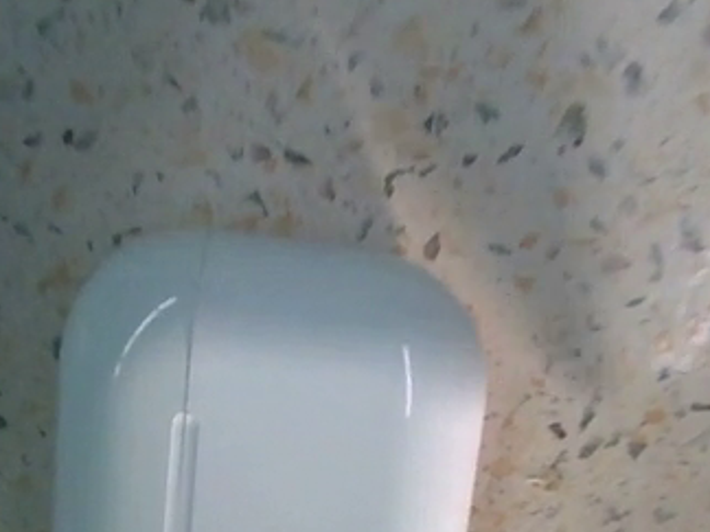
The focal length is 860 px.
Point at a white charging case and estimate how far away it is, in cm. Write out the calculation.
Pixel: (275, 399)
Edge pixels: (58, 484), (465, 530)
Span in the image = sqrt((465 - 58)^2 + (530 - 484)^2) = 410 px
Actual span ≈ 4.2 cm
Distance = focal length * actual span / span in the image = 860 * 4.2 / 410 = 8.8 cm
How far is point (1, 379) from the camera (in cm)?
10.3
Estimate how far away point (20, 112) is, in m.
0.097
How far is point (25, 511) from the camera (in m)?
0.107
